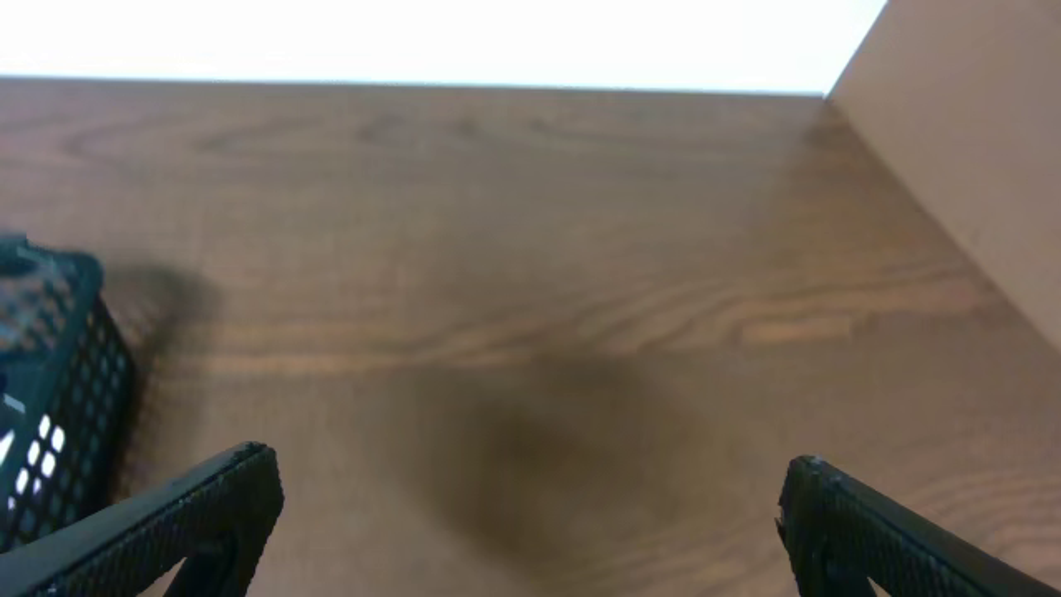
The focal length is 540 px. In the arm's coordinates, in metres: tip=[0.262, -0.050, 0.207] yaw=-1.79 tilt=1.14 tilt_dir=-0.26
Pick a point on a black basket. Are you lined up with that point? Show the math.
Black basket: at (68, 375)
Going straight down, the gripper lands: below the picture
Offset right in the picture ~ -0.209 m
Offset up in the picture ~ 0.100 m
Picture right, in the arm's axes = (cos(yaw), sin(yaw)) = (cos(-1.79), sin(-1.79)) = (-0.217, -0.976)
Picture up, in the arm's axes = (-sin(yaw), cos(yaw)) = (0.976, -0.217)
Move = offset right * picture right + offset up * picture up = -0.209 * (-0.217, -0.976) + 0.100 * (0.976, -0.217) = (0.143, 0.182) m
Goal = tip + move = (0.262, -0.050) + (0.143, 0.182) = (0.405, 0.132) m
Distance to move = sqrt(0.143**2 + 0.182**2) = 0.231 m
Lined up (within 0.02 m)? 0.231 >= 0.02, so no
